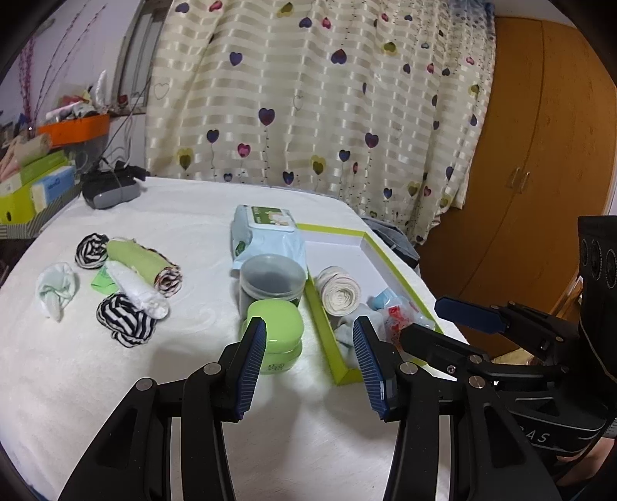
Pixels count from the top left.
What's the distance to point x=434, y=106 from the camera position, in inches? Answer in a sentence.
Measured from the camera, point x=434, y=106 is 29.4 inches away.

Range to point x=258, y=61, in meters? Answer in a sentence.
The range from the camera to point x=258, y=61 is 0.558 meters.

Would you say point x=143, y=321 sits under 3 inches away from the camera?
No.

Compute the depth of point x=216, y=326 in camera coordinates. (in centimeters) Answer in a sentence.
The distance from the camera to point x=216, y=326 is 24.0 centimeters.

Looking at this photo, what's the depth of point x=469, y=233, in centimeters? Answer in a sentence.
From the lens, point x=469, y=233 is about 90.0 centimeters away.

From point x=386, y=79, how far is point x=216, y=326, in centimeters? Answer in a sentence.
Going straight from point x=386, y=79 to point x=216, y=326 covers 99.3 centimeters.

